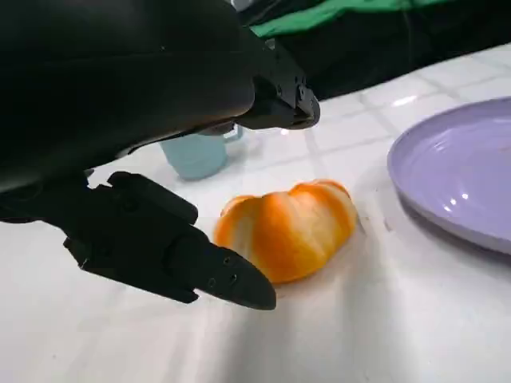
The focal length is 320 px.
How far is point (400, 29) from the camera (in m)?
0.617
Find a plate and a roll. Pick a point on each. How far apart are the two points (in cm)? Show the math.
Plate: at (459, 179), depth ≈ 23.6 cm
Roll: at (287, 230), depth ≈ 18.8 cm
Offset in the image plane ≈ 13.8 cm
Depth offset = 23.6 − 18.8 = 4.8 cm
Distance = √(offset in the image plane² + depth offset²) = √(13.8² + 4.8²) = 14.6 cm
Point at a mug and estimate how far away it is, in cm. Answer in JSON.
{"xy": [196, 155], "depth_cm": 36.8}
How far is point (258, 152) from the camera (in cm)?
40.2
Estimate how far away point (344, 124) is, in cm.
39.9
